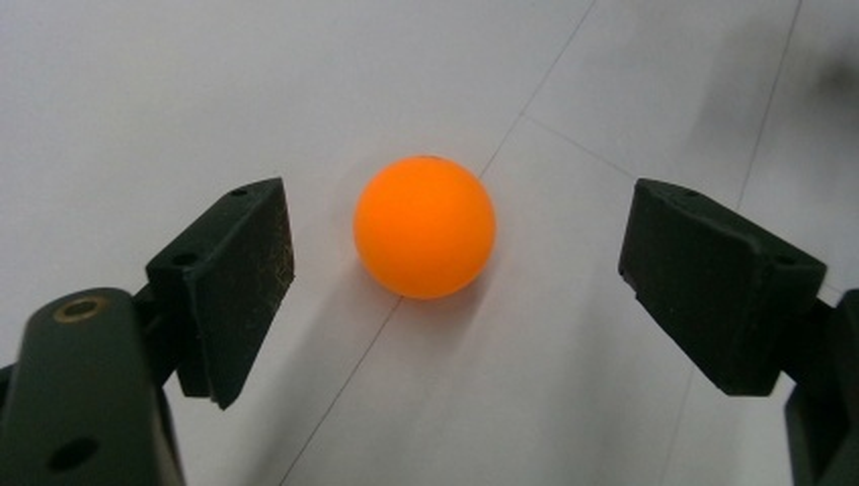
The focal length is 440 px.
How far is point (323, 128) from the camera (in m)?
0.158
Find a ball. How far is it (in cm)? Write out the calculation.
Location: (424, 227)
Edges: (353, 227), (495, 227)
Span in the image = 495 − 353 = 142 px
True span ≈ 3.7 cm
Depth = focal length × true span ÷ span in the image = 440 × 3.7 ÷ 142 = 11.5 cm
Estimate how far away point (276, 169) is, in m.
0.148
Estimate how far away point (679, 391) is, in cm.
13.7
